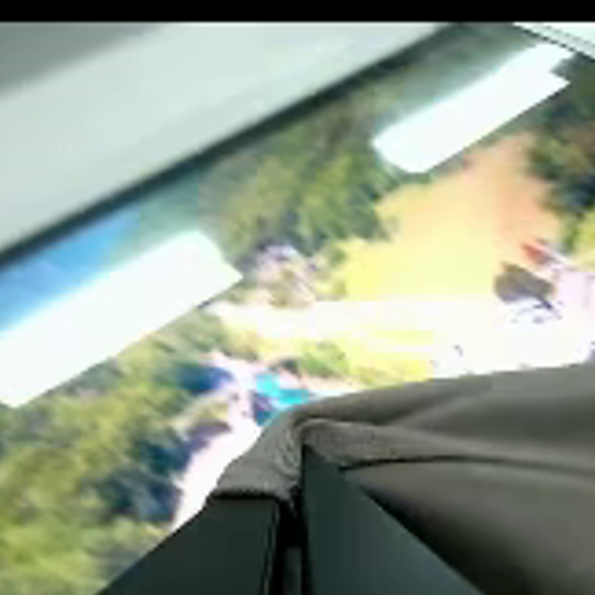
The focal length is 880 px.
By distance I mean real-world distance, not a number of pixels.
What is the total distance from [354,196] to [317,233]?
0.08 metres

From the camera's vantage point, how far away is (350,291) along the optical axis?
998 mm

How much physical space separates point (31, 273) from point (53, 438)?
256mm

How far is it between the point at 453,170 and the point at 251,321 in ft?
1.15

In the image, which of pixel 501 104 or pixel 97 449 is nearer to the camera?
pixel 97 449

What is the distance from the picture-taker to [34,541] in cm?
78.6

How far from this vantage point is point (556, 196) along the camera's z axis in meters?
1.09

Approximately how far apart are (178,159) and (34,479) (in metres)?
0.51

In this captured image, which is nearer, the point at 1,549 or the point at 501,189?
the point at 1,549

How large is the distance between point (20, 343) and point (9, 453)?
0.487ft

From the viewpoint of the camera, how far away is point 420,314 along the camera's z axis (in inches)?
37.97

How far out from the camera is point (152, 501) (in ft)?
2.67

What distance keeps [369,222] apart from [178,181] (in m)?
0.26

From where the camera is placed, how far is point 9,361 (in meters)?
0.95

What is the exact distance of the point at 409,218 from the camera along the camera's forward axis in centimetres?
107.8

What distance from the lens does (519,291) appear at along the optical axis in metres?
0.97

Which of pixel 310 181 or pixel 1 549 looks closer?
pixel 1 549

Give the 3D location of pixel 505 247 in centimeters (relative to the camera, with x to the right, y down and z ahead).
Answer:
(24.0, -5.7, 102.9)

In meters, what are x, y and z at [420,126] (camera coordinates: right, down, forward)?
(0.166, -0.230, 1.206)

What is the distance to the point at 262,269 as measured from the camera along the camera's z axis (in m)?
1.03

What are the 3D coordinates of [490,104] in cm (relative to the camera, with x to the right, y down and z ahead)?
(26.5, -26.5, 123.2)
